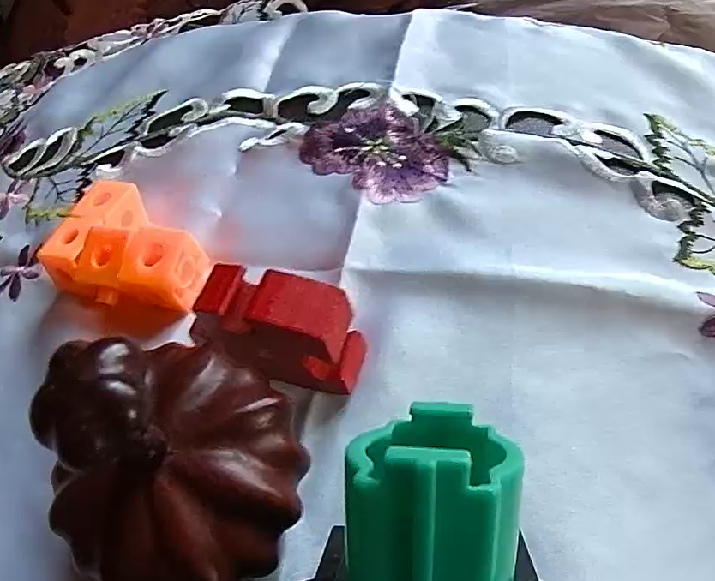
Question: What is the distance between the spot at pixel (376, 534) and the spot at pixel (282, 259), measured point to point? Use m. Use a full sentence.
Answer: The vector from the spot at pixel (376, 534) to the spot at pixel (282, 259) has a length of 0.113 metres.

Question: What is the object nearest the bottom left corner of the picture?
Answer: A glossy, dark brown ridged object

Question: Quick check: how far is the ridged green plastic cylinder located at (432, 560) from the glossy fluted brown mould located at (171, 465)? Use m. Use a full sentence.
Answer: From the ridged green plastic cylinder located at (432, 560) to the glossy fluted brown mould located at (171, 465) it is 0.057 metres.

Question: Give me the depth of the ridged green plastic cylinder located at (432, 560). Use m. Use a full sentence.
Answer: In this image, the depth of the ridged green plastic cylinder located at (432, 560) is roughly 0.067 metres.

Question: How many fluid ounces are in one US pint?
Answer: 16 fluid ounces

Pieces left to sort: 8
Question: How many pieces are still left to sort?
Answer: There are 8 pieces left to sort.

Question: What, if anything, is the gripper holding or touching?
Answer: No gripper fingers can be clearly made out, so nothing is plainly being held or touched.

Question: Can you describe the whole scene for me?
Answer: Several colourful objects sit on a white tablecloth with purple flower embroidery and cut-out edging. There are joined orange cubes, a red block-like piece, a shiny dark brown ridged object and a green plastic cylinder with notches in its rim.

